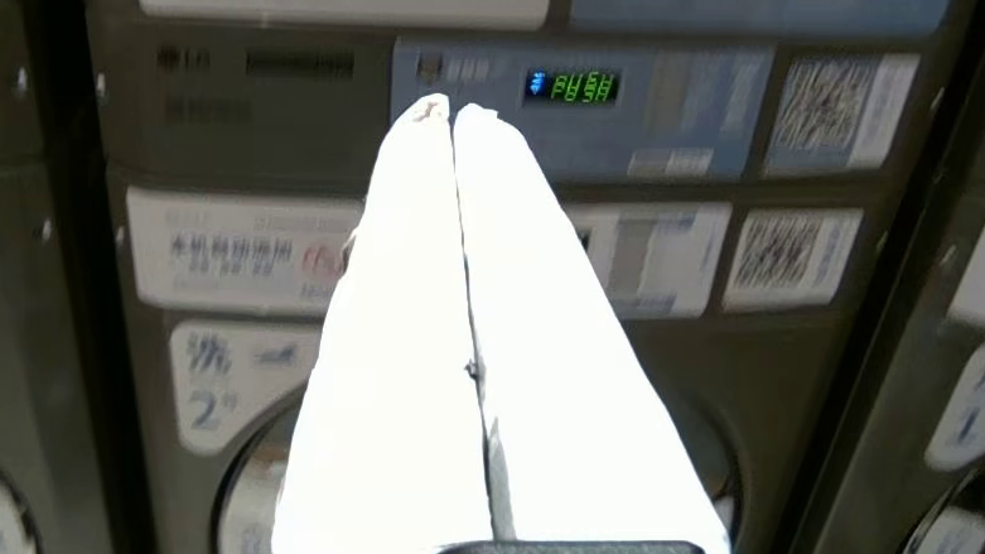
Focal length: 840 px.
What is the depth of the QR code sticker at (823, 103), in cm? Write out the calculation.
Actual size ≈ 7.3 cm
Edge pixels: (812, 150), (835, 59)
Size in the image = √((835 − 812)² + (150 − 59)²) = 94 px
Distance = focal length × actual size ÷ size in the image = 840 × 7.3 ÷ 94 = 65.2 cm
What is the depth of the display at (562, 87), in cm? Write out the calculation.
Actual size ≈ 7.0 cm
Edge pixels: (525, 87), (619, 87)
Size in the image = 619 − 525 = 94 px
Distance = focal length × actual size ÷ size in the image = 840 × 7.0 ÷ 94 = 62.6 cm
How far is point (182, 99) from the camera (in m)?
0.62
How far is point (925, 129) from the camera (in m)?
0.67
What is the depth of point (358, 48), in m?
0.60
